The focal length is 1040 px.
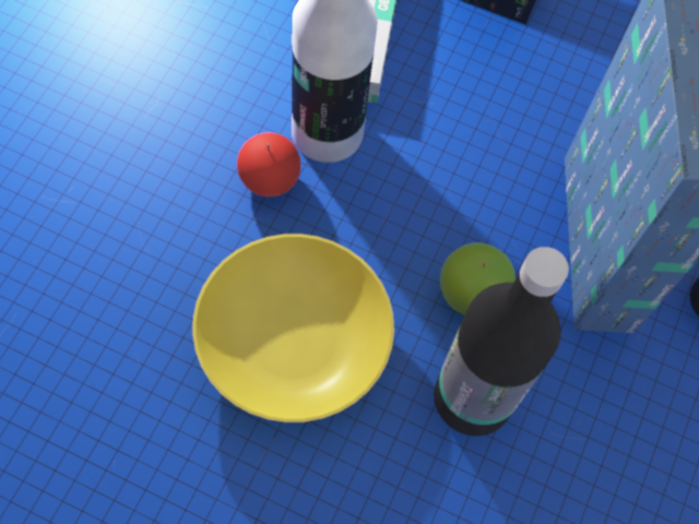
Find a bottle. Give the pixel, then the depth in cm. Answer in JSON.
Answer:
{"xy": [501, 346], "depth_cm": 78.3}

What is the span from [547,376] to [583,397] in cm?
3.9

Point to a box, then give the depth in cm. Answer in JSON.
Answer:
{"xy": [659, 161], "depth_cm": 79.3}

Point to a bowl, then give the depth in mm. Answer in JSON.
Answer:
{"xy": [293, 328], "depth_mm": 997}

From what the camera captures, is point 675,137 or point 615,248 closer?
point 675,137

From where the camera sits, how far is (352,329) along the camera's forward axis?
99.6cm

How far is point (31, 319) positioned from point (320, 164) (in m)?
0.327

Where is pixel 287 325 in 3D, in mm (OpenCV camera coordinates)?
(-59, 61, 998)

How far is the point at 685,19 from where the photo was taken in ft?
2.622

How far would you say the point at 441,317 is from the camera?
101.5 cm

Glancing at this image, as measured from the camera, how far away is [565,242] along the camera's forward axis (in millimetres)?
1056

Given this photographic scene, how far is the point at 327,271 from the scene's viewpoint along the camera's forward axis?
100.7cm

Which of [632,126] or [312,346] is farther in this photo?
[312,346]

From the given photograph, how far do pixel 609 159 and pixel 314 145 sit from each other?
29.8 centimetres

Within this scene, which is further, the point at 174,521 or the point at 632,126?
the point at 174,521

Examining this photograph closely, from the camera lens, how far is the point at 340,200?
3.484 feet

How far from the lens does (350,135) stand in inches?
41.11

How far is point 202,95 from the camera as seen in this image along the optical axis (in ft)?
3.624

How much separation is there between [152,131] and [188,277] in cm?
17.2

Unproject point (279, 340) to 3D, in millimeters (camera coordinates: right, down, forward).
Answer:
(-67, 74, 991)
